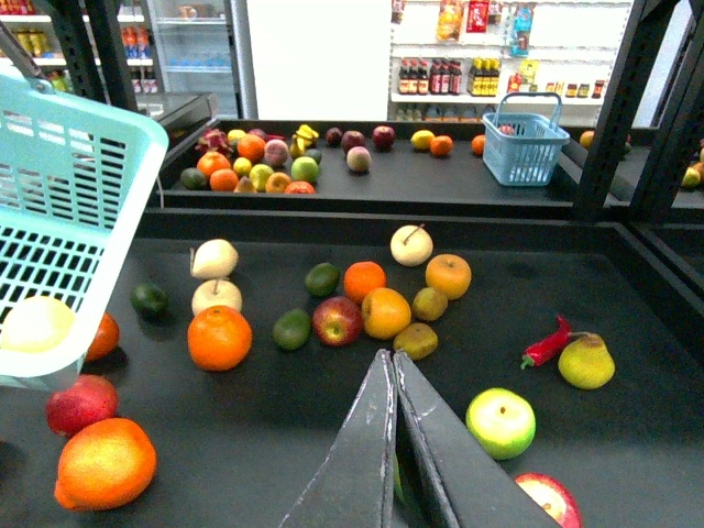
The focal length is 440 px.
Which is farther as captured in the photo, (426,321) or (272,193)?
(272,193)

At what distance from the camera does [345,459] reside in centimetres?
6.7

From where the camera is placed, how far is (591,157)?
94.4 centimetres

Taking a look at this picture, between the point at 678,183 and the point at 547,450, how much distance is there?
78.0 centimetres

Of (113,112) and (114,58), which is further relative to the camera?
(114,58)

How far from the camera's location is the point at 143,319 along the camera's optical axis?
2.552 feet

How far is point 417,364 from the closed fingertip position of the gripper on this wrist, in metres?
0.613

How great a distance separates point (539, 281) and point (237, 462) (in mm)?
665

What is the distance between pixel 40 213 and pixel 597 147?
100.8 centimetres

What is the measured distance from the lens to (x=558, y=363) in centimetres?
69.1

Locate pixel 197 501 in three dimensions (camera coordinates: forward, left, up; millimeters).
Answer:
(502, 179, -268)

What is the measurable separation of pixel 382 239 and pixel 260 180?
46.1cm

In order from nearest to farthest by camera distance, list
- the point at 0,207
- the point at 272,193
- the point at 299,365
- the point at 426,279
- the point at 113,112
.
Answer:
1. the point at 113,112
2. the point at 0,207
3. the point at 299,365
4. the point at 426,279
5. the point at 272,193

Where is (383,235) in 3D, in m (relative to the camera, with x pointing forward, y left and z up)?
(0.998, -0.072, 0.076)

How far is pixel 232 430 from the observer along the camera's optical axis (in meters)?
0.584

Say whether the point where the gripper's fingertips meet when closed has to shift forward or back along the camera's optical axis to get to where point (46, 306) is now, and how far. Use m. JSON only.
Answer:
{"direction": "forward", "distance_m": 0.318}

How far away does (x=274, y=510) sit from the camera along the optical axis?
49.5 cm

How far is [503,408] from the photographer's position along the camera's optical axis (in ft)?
1.777

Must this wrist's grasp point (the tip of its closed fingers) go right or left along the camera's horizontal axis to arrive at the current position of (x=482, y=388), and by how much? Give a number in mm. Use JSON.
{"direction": "right", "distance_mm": 185}

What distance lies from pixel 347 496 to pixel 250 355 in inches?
26.44

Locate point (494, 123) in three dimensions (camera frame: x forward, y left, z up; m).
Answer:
(1.458, -0.477, 0.488)

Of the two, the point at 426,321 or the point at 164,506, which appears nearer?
the point at 164,506

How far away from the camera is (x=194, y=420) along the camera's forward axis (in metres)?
0.597

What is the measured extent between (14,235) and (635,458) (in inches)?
32.90

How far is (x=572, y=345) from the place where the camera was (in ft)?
2.147

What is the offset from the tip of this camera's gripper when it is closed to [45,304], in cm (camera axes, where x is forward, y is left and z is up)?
(32.0, 30.4, -1.1)

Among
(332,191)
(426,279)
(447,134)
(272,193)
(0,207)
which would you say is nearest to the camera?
(0,207)
